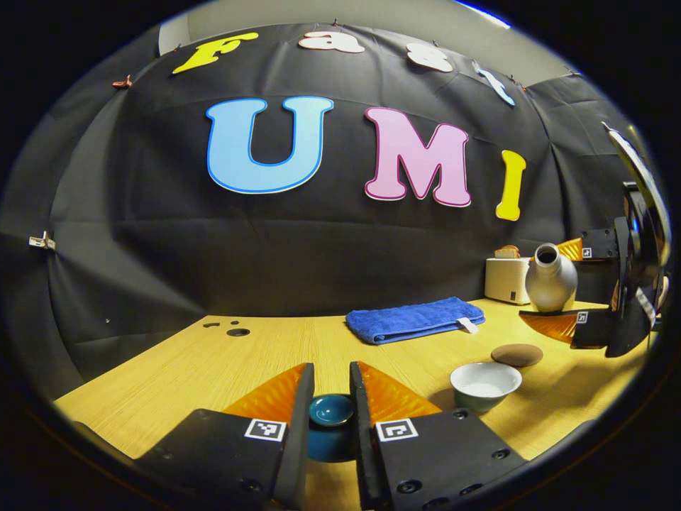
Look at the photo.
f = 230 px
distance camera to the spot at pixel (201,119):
15.7 inches.
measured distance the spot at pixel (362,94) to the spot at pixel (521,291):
32.9 inches.
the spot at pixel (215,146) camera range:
16.9 inches.
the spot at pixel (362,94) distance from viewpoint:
19.3 inches.
